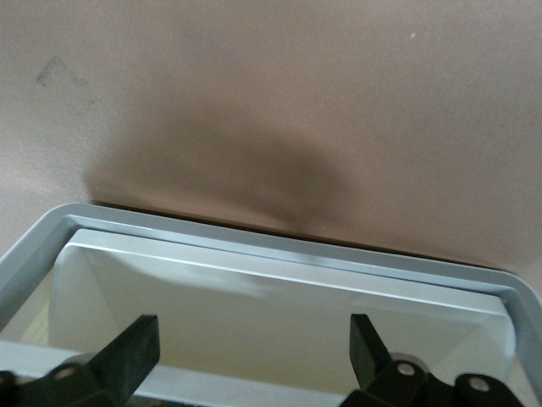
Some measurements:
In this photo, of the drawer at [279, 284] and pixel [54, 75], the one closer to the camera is pixel [54, 75].
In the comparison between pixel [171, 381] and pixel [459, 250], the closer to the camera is pixel [171, 381].
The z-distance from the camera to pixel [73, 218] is 19.0 centimeters.
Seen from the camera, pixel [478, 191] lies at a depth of 16.0 centimeters.
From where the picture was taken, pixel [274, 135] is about 15.6 centimeters away.
